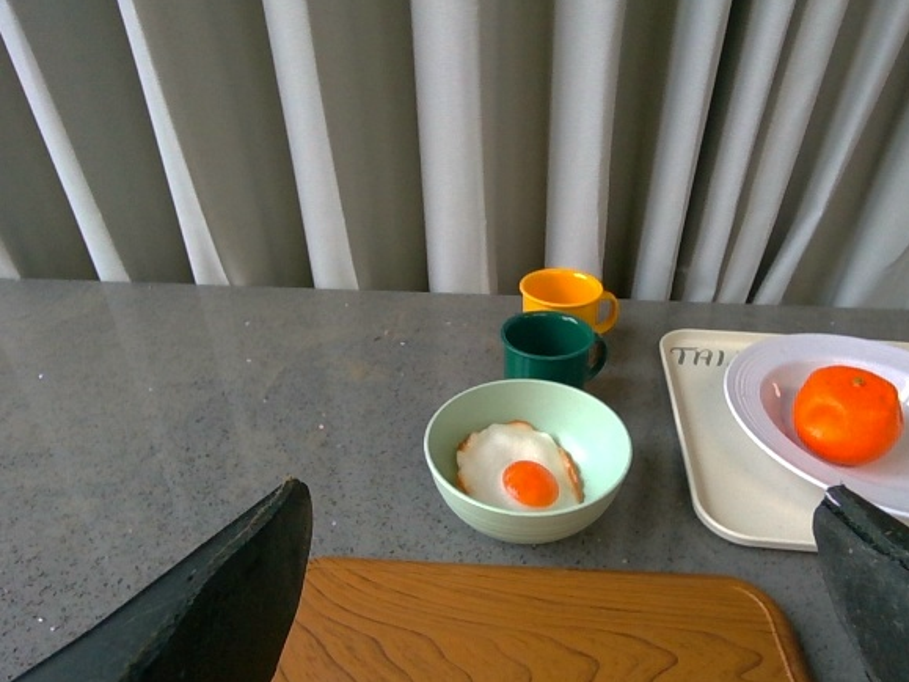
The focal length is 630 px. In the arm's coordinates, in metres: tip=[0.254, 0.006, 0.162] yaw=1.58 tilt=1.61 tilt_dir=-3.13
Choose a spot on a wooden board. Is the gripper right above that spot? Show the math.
Wooden board: pixel (536, 652)
Spot straight below the gripper: below the picture
Offset right in the picture ≈ 0.015 m
Offset up in the picture ≈ 0.132 m
Picture right, in the arm's axes = (cos(yaw), sin(yaw)) = (cos(1.58), sin(1.58)) = (-0.009, 1.000)
Picture up, in the arm's axes = (-sin(yaw), cos(yaw)) = (-1.000, -0.009)
Move = offset right × picture right + offset up × picture up = 0.015 × (-0.009, 1.000) + 0.132 × (-1.000, -0.009) = (-0.132, 0.014) m
Target = tip + move = (0.254, 0.006) + (-0.132, 0.014) = (0.122, 0.020) m
Length of the move = √((-0.132)² + 0.014²) = 0.133 m
Lined up (within 0.02 m)? 0.133 ≥ 0.02, so no
